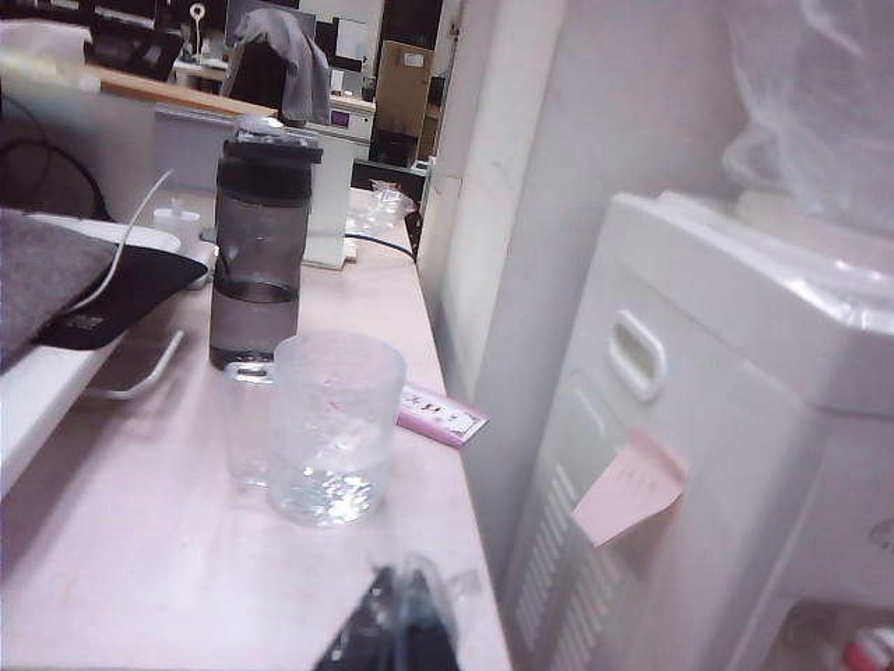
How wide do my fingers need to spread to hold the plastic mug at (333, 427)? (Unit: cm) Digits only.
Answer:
7.3
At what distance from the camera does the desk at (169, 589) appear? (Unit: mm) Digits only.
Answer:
327
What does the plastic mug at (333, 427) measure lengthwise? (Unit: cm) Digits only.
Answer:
12.2
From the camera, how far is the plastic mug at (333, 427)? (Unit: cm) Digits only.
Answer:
37.0
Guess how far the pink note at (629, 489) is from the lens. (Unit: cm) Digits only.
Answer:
40.6
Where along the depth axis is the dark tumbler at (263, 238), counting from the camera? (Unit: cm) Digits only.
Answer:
51.1
